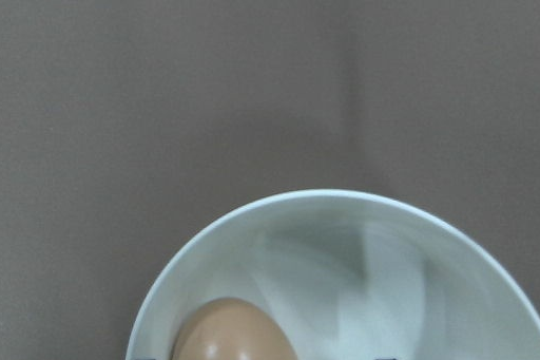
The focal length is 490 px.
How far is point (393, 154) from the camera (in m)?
0.18
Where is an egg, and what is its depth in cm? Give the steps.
Pixel: (228, 330)
Endpoints: (180, 330), (281, 330)
Size in the image = 281 - 180 = 101 px
Physical size ≈ 3.3 cm
Distance = focal length × physical size / size in the image = 490 × 3.3 / 101 = 16.0 cm
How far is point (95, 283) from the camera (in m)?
0.19
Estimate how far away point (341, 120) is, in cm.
18.1
